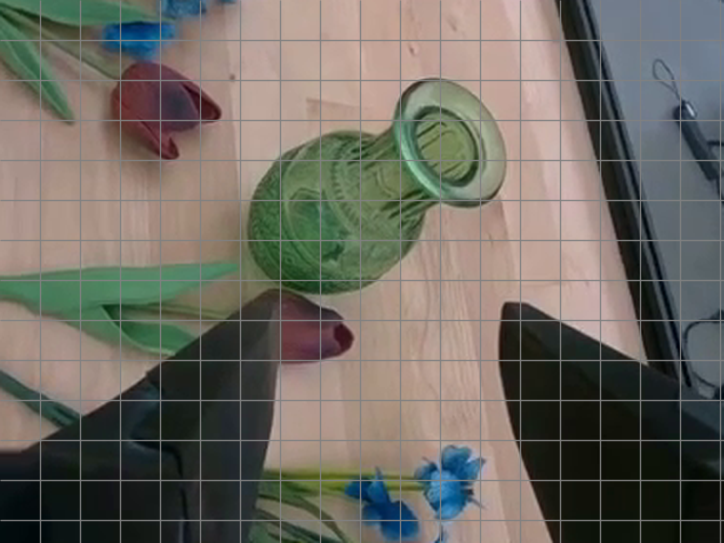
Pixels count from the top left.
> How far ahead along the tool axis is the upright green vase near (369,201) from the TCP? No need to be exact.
144mm
